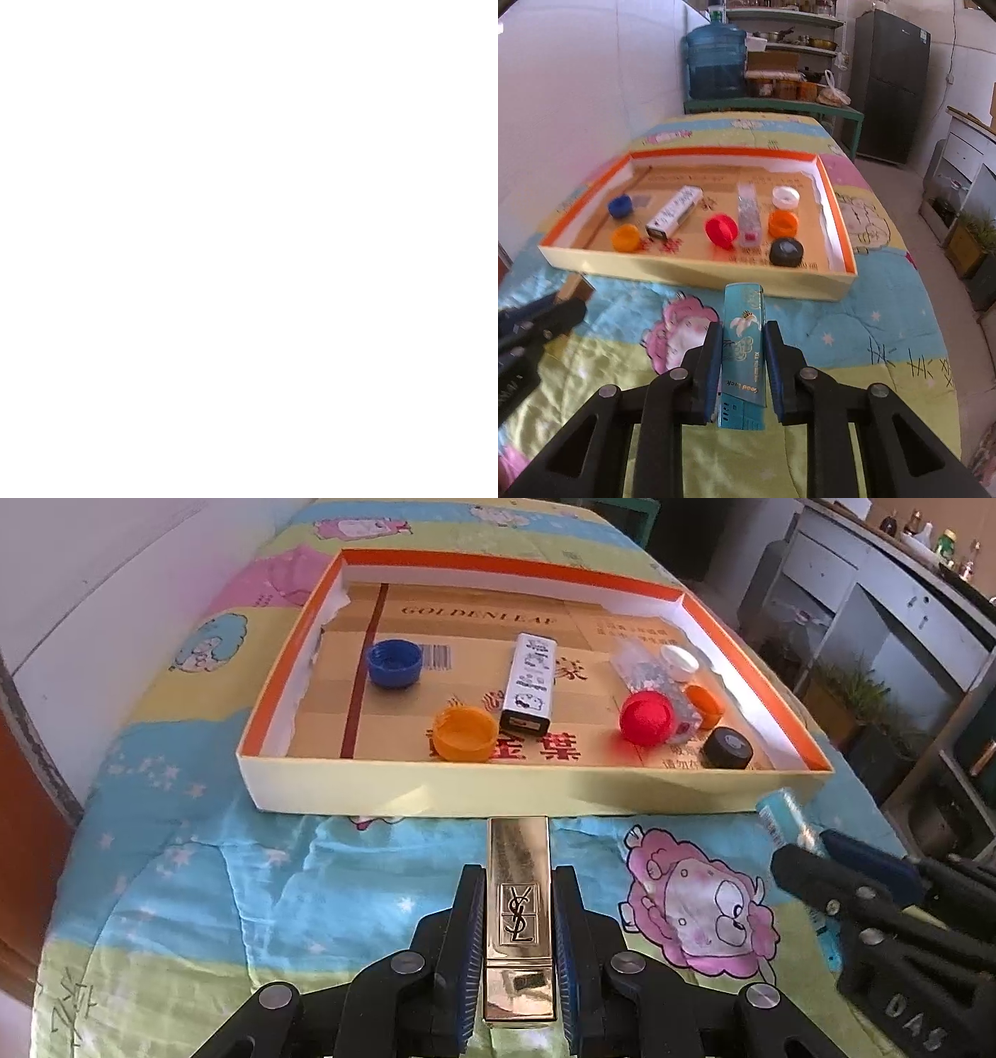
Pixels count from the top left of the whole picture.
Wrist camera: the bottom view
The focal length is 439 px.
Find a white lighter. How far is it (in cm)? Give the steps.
Location: (528, 684)
Edge pixels: (507, 683), (553, 689)
Apparent size = sqrt((553 - 507)^2 + (689 - 683)^2) = 46 px
Physical size ≈ 2.5 cm
Depth = focal length * physical size / apparent size = 439 * 2.5 / 46 = 23.9 cm
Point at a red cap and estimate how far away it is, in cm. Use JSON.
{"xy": [645, 717], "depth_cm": 22.6}
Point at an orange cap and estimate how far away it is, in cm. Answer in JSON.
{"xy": [465, 734], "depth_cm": 20.4}
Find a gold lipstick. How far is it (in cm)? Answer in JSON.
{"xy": [518, 903], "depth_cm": 11.1}
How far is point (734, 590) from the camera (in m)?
2.052
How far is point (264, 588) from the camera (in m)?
0.296
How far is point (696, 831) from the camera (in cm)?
20.1
